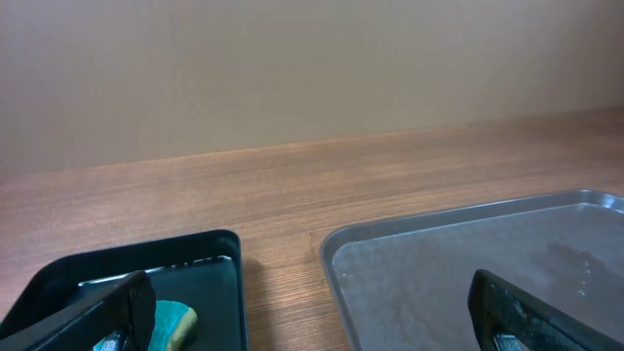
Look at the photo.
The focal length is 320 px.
Measured only along the gripper's pointing direction, how far away from the fingertips is the smaller glossy black tray at pixel x=191, y=263? Reply in plain English.
Answer: 19 centimeters or so.
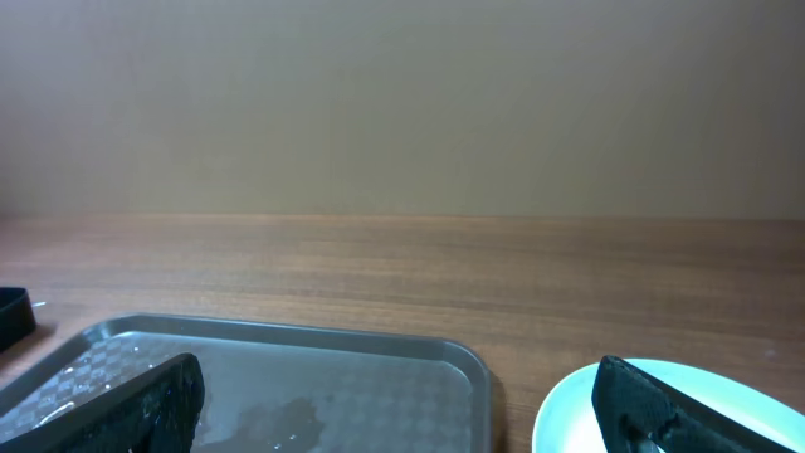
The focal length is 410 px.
Measured only along the gripper's pointing direction, how far away from the fingertips is the plate at pixel x=566, y=425? Reply in plain English.
Answer: 12 centimeters or so.
